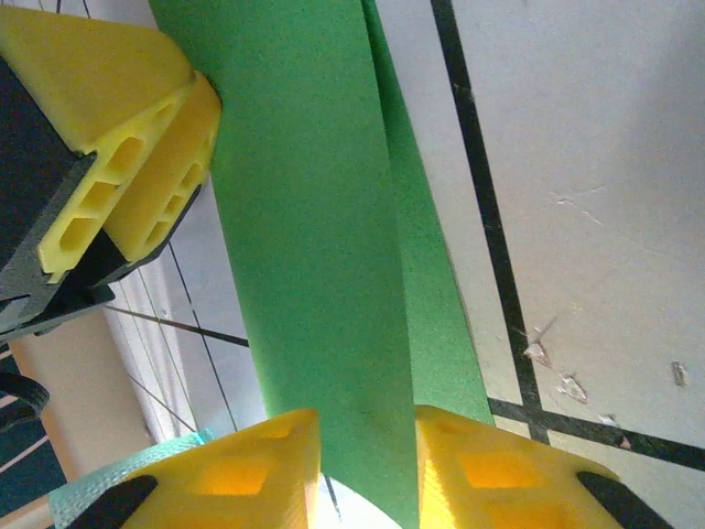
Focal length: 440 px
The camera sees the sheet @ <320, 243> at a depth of 0.118 metres.
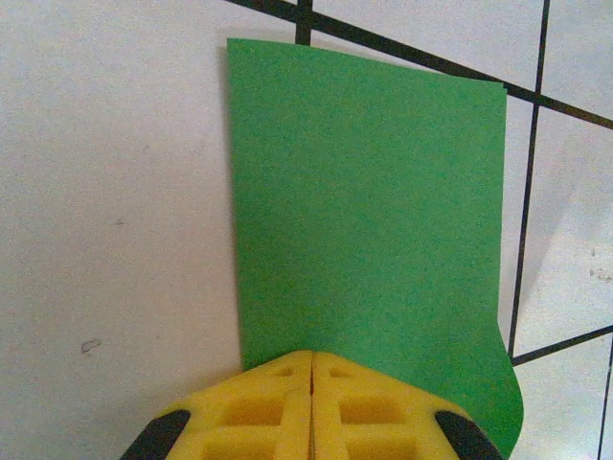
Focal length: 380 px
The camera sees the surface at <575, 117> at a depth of 0.153 metres.
